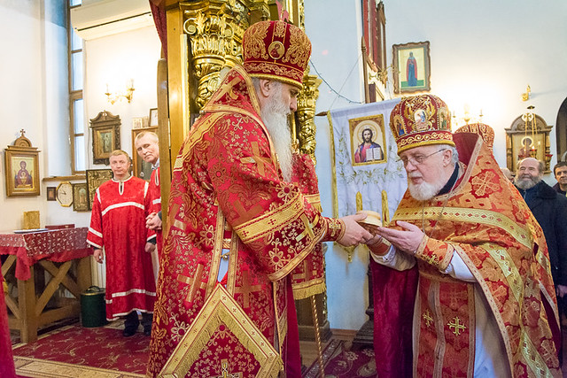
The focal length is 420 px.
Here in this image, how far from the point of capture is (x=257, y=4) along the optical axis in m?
2.95

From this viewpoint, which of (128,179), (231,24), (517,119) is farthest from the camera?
(517,119)

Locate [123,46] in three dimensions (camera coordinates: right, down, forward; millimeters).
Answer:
(-2645, -2359, 7016)

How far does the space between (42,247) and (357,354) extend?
3885mm

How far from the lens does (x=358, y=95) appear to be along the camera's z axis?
4.41m

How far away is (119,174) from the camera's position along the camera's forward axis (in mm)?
5133

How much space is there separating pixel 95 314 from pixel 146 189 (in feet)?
5.89

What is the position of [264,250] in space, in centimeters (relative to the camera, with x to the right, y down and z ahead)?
(-7, 24, 162)

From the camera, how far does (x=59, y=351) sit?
452cm

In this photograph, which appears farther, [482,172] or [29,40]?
[29,40]

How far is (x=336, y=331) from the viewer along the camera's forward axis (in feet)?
14.8

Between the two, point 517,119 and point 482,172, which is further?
point 517,119

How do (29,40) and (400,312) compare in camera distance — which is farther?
(29,40)

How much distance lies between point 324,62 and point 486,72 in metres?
6.38

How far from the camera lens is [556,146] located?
859cm

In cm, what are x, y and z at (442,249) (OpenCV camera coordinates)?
(69, 26, 184)

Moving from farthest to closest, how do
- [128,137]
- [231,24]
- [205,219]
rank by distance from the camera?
[128,137], [231,24], [205,219]

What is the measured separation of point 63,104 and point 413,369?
7.68 meters

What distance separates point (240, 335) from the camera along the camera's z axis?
5.55 ft

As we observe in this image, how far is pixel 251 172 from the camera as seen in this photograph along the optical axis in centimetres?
160

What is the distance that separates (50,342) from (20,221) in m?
2.90

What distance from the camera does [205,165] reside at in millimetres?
1686

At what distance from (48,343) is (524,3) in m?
10.3
